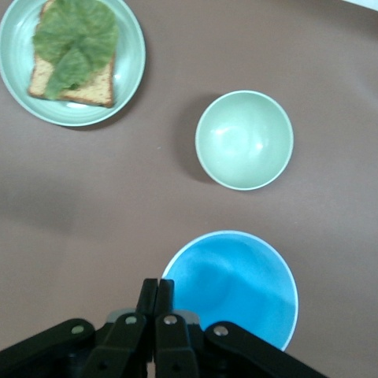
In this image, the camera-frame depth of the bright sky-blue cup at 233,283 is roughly 21.2 centimetres.
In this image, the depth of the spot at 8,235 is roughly 44.5 centimetres.
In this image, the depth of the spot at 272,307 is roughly 17.9 centimetres.
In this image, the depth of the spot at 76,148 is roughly 44.8 centimetres.
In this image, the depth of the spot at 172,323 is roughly 11.5 centimetres.
